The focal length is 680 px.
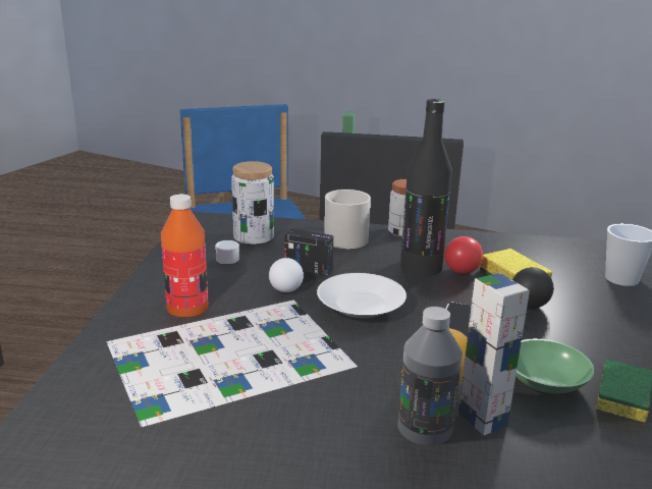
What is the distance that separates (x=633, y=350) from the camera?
3.258ft

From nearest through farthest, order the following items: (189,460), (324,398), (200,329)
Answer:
(189,460)
(324,398)
(200,329)

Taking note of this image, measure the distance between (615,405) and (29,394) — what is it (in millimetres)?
739

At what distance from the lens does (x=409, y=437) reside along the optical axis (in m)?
0.802

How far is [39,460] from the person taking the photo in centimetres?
75.7

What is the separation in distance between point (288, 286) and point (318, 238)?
0.373ft

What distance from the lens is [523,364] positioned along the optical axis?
3.089 feet

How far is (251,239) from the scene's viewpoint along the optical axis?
1.294 meters

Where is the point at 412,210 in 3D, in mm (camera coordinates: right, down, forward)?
(147, -58, 1165)

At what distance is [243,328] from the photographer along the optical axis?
1025 mm

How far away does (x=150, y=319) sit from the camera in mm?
1043

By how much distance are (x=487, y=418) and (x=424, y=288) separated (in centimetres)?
37.7

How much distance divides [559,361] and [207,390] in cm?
48.3

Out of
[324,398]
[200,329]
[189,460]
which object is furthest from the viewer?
[200,329]

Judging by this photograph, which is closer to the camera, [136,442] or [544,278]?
[136,442]

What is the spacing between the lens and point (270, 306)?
108.9 centimetres

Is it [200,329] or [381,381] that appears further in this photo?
[200,329]

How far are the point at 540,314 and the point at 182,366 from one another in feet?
1.845

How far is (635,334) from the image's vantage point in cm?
103.5

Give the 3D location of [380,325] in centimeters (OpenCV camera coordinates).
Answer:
(8.3, 12.4, 104.3)

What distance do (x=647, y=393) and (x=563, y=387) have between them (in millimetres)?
105

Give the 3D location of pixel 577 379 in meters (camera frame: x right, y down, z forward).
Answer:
(0.335, 0.180, 0.908)

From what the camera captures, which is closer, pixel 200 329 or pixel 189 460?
pixel 189 460
